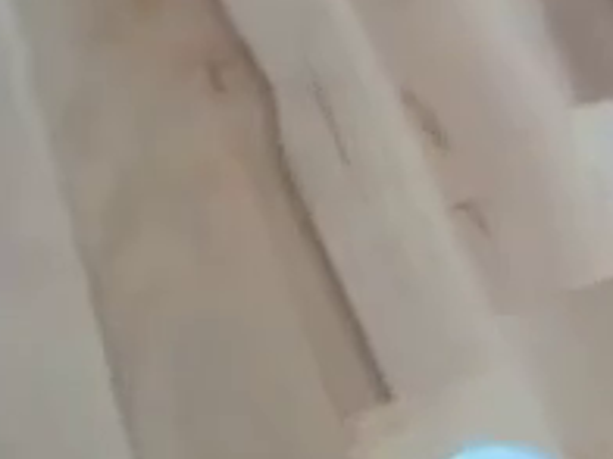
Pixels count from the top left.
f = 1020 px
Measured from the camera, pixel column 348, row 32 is 29.9 centimetres away.
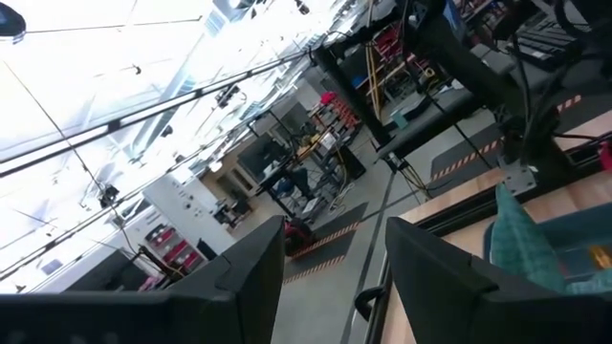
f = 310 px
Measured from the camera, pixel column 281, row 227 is 9.8 centimetres away.
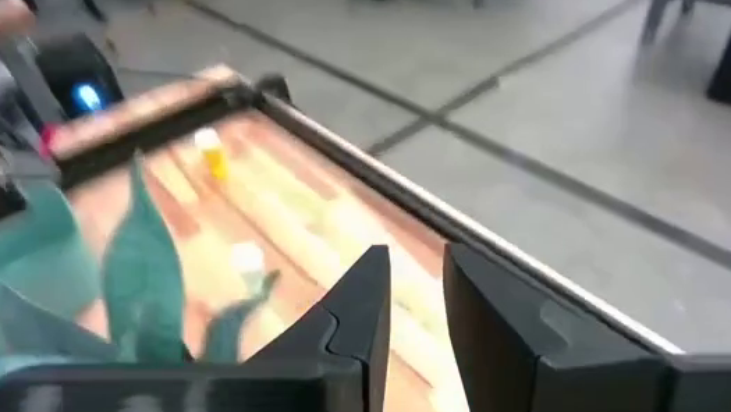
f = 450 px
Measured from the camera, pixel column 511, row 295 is 7.7 centimetres away.
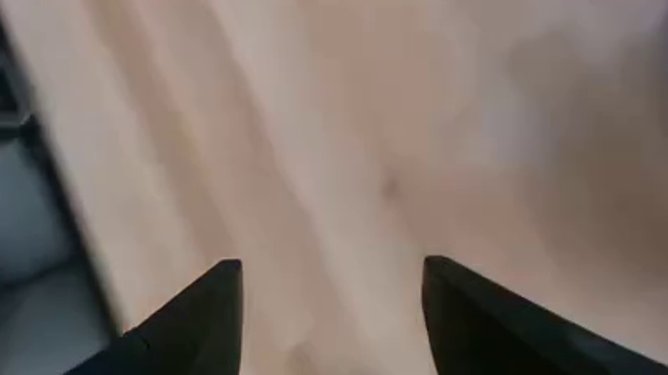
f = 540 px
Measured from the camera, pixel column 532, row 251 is 22.4 centimetres away.
